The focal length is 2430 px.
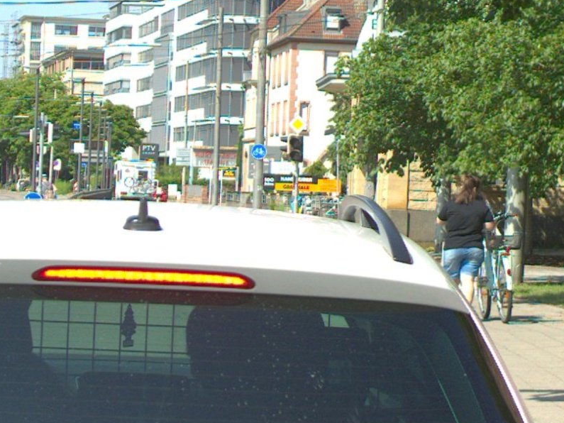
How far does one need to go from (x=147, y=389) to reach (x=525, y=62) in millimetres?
35737

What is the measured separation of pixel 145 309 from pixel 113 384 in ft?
0.79

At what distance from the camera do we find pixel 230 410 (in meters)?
3.72

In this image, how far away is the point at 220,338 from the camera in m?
3.92

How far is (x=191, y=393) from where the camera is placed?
3.74m

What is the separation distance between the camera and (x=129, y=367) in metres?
3.90

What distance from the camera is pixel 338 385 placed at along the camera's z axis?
3.91 metres

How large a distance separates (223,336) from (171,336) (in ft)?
0.37

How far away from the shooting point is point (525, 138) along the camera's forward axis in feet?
130

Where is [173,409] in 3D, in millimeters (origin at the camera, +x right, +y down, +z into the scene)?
(-167, 303, 3738)

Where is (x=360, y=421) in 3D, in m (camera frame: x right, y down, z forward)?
(0.12, 0.33, 3.83)

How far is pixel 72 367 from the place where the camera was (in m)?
3.91

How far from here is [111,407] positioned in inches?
145

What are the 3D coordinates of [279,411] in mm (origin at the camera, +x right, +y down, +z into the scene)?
(-4, 321, 3913)

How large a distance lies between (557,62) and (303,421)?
35395 mm

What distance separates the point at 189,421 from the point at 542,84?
3683cm

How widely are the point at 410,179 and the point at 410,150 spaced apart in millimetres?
703

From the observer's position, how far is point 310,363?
376 cm
